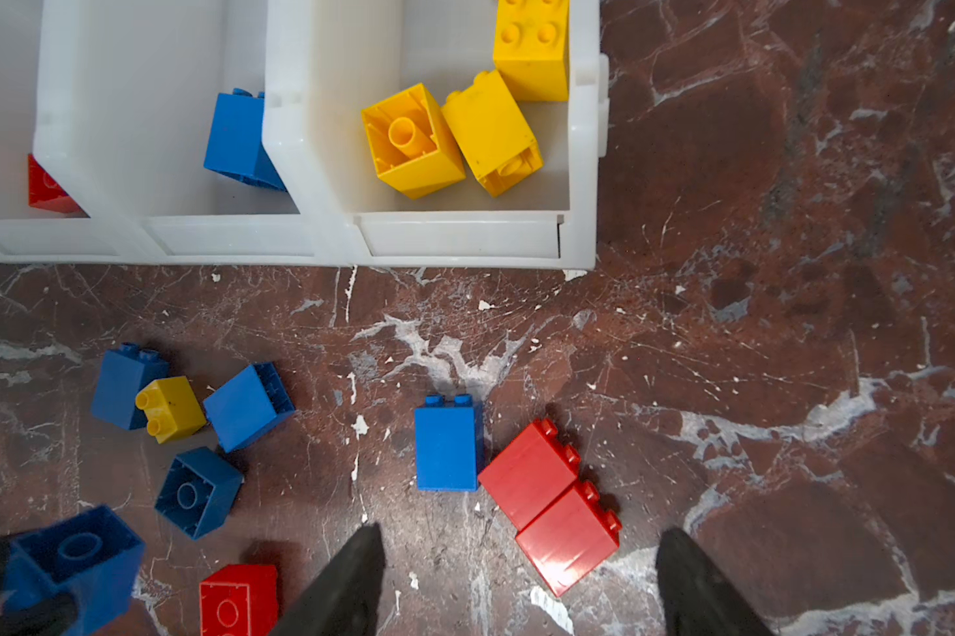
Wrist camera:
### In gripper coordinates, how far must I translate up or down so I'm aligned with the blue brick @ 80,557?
Shift 9.0 cm down.

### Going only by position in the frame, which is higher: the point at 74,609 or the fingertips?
In the frame, the fingertips appear higher than the point at 74,609.

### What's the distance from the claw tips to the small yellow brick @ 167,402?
25.6 cm away.

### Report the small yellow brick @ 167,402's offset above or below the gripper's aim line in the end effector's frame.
The gripper should go 7.7 cm down.

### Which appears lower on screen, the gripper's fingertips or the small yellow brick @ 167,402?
In the shot, the gripper's fingertips appear lower than the small yellow brick @ 167,402.

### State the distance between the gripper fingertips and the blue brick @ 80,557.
Around 21.5 cm, I'd say.

